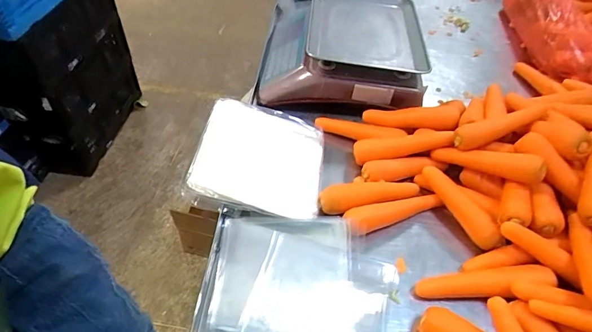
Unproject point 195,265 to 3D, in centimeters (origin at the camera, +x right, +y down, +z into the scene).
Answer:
(-38.5, 38.5, 152.7)

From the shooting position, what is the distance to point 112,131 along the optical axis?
1953mm

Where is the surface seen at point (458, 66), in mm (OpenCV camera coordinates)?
(421, -257, 1025)

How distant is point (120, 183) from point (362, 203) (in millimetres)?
1463

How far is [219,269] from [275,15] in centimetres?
87.2

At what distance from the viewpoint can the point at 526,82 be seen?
0.977 m

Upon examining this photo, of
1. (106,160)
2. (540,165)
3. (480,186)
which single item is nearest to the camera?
(540,165)

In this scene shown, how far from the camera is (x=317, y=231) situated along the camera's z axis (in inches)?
23.49

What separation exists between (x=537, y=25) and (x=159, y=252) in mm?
1476

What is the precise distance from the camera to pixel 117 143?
200.0 centimetres

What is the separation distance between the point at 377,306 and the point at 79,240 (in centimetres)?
38.7

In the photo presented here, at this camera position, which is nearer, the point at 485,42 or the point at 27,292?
the point at 27,292

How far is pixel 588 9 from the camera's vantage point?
1.084 m

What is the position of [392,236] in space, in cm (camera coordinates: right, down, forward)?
(15.8, 11.5, 64.9)

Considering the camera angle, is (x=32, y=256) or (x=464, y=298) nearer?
(x=32, y=256)

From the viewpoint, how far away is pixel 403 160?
70.5 cm

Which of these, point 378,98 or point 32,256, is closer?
point 32,256

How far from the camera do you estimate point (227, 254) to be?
0.586 m

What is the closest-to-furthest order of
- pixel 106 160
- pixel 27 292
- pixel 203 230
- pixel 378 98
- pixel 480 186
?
pixel 27 292 < pixel 480 186 < pixel 378 98 < pixel 203 230 < pixel 106 160

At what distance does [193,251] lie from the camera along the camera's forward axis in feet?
5.080

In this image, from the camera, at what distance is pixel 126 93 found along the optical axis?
2.019m

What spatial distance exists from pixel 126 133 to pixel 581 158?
194.1cm

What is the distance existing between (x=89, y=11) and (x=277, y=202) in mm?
1442
